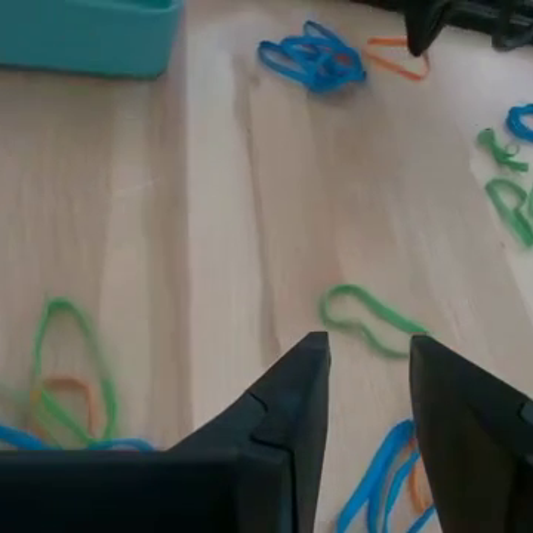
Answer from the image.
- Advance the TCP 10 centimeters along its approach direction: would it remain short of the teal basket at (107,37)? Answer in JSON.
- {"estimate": true}
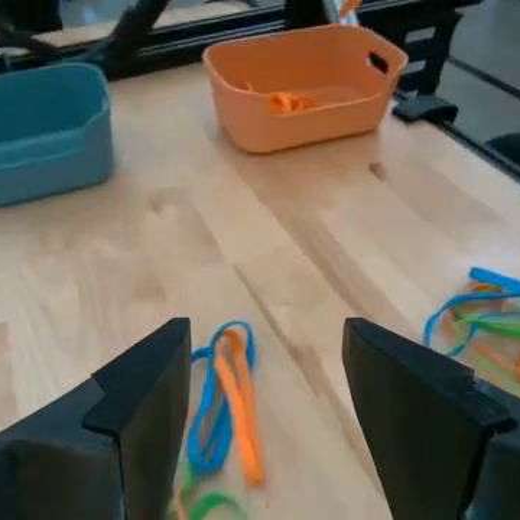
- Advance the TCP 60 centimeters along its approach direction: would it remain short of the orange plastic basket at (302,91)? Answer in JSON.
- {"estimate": false}
